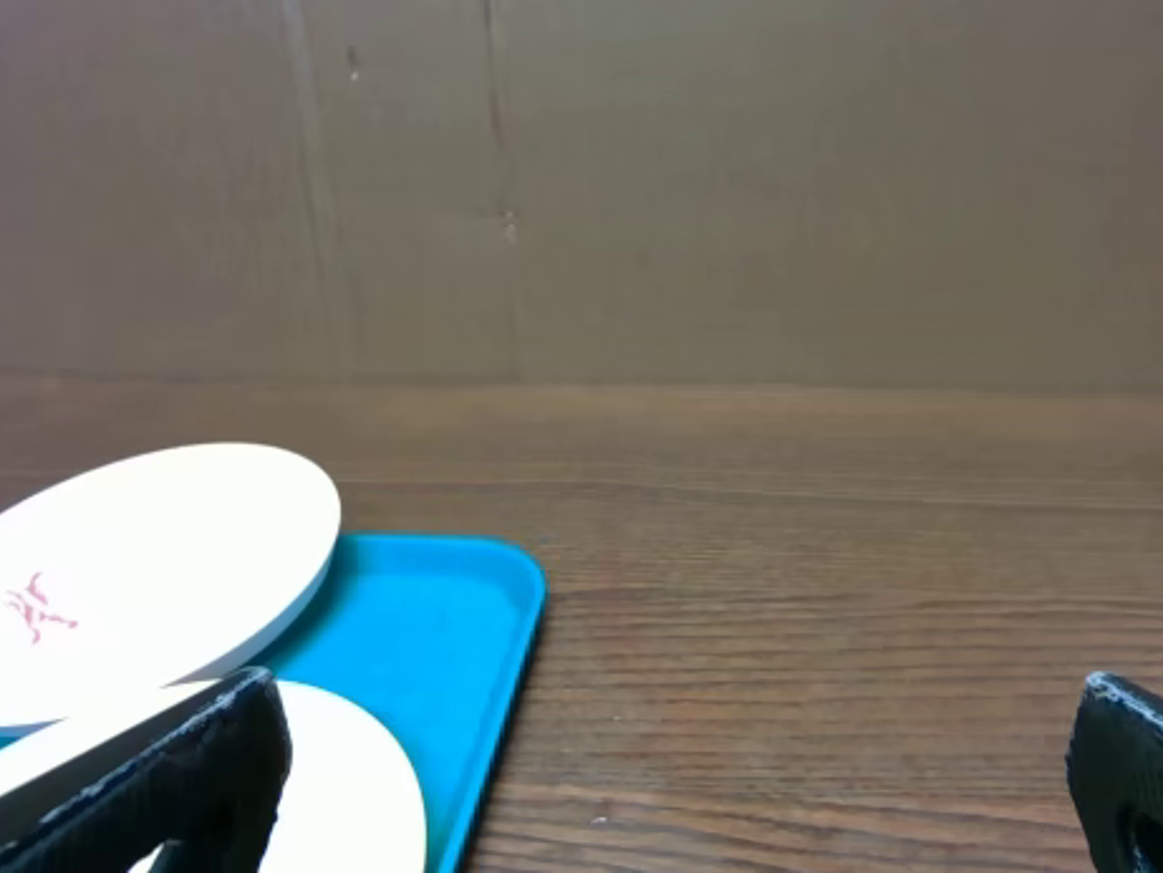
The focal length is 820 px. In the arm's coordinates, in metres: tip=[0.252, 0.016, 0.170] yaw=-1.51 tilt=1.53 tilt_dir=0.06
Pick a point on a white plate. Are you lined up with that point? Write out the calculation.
White plate: at (114, 571)
Spot straight below the gripper: below the image
Gap right in the image ≈ -0.283 m
Gap up in the image ≈ 0.254 m
Image right, in the arm's axes = (cos(yaw), sin(yaw)) = (cos(-1.51), sin(-1.51)) = (0.061, -0.998)
Image up, in the arm's axes = (-sin(yaw), cos(yaw)) = (0.998, 0.061)
Move = gap right · image right + gap up · image up = -0.283 · (0.061, -0.998) + 0.254 · (0.998, 0.061) = (0.236, 0.298) m
New position = tip + move = (0.252, 0.016) + (0.236, 0.298) = (0.488, 0.314) m
Distance to move = √(0.236² + 0.298²) = 0.380 m
Lined up (within 0.02 m)? 0.380 ≥ 0.02, so no
